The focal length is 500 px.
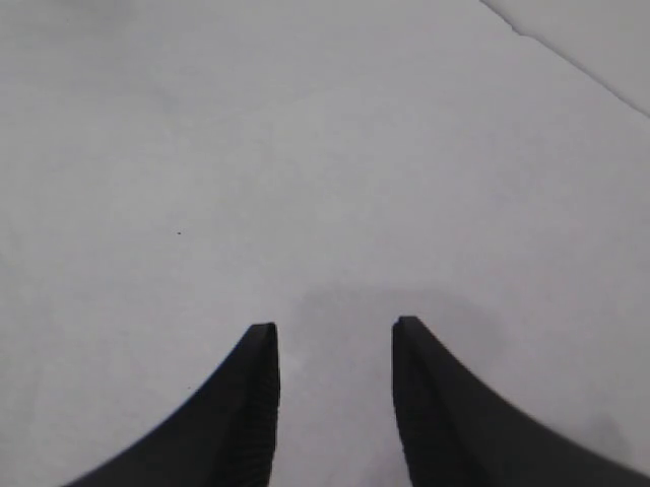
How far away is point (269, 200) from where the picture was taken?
0.275 meters

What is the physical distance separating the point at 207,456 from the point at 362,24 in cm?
39.2

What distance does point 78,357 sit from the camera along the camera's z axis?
209 millimetres

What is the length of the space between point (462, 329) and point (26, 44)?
36.8 cm

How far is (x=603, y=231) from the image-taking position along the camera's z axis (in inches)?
10.58

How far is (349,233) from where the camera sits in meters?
0.260

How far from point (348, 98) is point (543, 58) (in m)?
0.162

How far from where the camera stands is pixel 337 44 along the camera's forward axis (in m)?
0.389

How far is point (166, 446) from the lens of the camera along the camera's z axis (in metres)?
0.074

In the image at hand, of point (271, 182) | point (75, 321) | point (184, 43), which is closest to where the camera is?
point (75, 321)

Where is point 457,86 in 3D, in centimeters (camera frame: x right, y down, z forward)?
(8.9, -9.6, 35.5)

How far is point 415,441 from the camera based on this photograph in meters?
0.088

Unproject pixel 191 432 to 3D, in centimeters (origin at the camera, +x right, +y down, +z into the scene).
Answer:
(-2.2, 3.3, 7.8)

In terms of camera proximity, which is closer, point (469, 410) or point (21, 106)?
point (469, 410)

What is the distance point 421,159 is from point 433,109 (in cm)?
5.3

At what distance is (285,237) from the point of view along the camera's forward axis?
25.7 centimetres

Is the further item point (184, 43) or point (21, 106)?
point (184, 43)

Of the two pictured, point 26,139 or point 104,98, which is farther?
point 104,98

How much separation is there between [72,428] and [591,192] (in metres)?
0.282

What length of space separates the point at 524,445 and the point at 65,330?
20.4 cm

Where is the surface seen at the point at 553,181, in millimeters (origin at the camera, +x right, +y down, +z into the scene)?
(129, -24, 294)

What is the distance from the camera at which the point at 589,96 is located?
35.3 centimetres

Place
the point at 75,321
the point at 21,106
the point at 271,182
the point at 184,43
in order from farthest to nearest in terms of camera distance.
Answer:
the point at 184,43 > the point at 21,106 > the point at 271,182 > the point at 75,321
